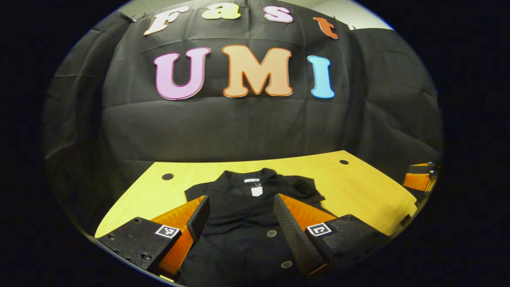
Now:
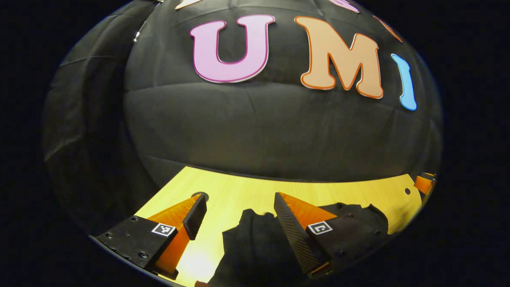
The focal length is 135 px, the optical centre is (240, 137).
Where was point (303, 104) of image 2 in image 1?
[228, 108]
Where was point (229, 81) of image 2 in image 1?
[180, 98]
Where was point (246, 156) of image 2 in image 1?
[195, 148]
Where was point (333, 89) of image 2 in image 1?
[247, 95]
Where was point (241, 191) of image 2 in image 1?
[194, 171]
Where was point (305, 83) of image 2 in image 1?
[227, 95]
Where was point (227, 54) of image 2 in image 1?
[179, 79]
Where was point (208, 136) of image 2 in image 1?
[168, 137]
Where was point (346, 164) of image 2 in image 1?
[272, 147]
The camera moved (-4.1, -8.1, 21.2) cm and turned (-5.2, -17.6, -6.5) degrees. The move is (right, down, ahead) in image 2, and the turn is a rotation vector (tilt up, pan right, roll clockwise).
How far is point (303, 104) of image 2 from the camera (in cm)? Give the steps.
Same point in image 1: (228, 108)
Lens distortion: too large to triangulate
Depth by eye ~ 33.3 cm
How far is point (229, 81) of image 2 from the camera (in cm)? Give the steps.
Same point in image 1: (180, 98)
Lens distortion: too large to triangulate
Depth by eye ~ 36.0 cm
